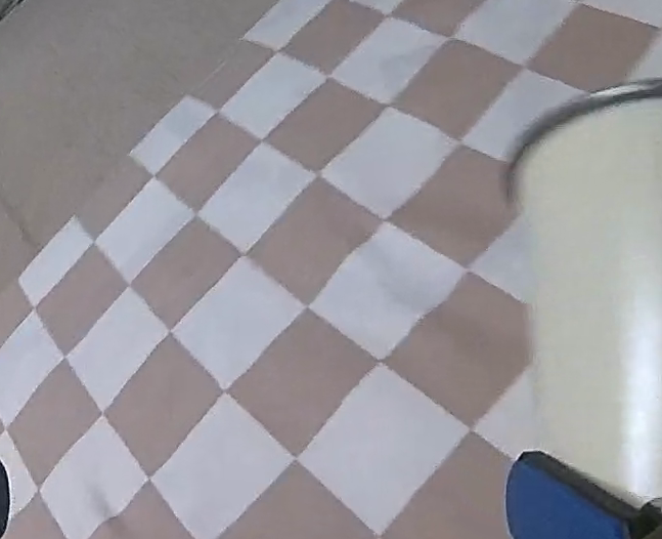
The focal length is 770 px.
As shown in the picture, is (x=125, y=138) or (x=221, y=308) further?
(x=125, y=138)

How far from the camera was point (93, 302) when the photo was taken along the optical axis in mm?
298

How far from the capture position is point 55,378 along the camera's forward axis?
0.935ft

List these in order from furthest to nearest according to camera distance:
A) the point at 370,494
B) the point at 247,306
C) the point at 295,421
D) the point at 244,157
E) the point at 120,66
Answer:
the point at 120,66 → the point at 244,157 → the point at 247,306 → the point at 295,421 → the point at 370,494

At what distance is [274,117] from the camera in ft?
1.01

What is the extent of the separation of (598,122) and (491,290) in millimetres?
90

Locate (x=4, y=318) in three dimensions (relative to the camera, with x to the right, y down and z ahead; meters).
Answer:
(-0.147, 0.022, 0.321)

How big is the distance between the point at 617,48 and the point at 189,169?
179 mm

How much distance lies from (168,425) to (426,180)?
120 mm

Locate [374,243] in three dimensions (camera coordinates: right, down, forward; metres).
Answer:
(0.015, -0.009, 0.251)

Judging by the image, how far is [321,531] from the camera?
0.20 m

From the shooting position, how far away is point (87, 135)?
537 millimetres

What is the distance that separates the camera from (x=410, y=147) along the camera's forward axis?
0.876 feet

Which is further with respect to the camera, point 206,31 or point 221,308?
point 206,31

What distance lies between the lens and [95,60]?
0.60 metres

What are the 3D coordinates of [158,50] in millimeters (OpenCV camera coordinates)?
(-131, -168, 556)

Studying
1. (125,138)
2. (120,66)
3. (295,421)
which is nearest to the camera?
(295,421)

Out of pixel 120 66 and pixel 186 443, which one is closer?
pixel 186 443

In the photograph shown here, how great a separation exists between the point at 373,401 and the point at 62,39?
0.57 metres

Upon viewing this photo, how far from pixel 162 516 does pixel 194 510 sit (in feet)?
0.04

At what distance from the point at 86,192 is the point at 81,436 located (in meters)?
0.27

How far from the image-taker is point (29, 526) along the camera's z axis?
0.822ft

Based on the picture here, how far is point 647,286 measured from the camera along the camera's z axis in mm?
128
